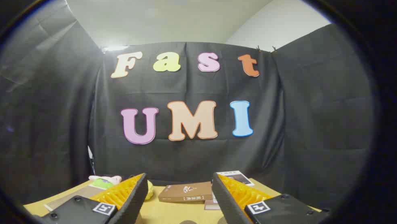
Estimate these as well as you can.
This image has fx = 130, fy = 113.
Find the depth of the spot at <119, 55>. Round it.
Answer:
1.08 m
What's the distance from my viewpoint to the brown book at <187, 192>? Round it.
Answer:
0.52 m
How far does the camera sit from the spot at <98, 85>? Round it.
Answer:
0.94 m
Which of the wooden table at <165, 220> and the soft toy at <104, 180> is at the greater distance from the camera?
Answer:
The soft toy
Let me know whether the spot at <120, 75> is farther from the camera than 1.8 m.
Answer:
No
The spot at <104, 60> is how far from the camera? Round it.
Answer:
1.02 m
Is the spot at <170, 37> more remote from the camera than the spot at <208, 94>?
Answer:
Yes
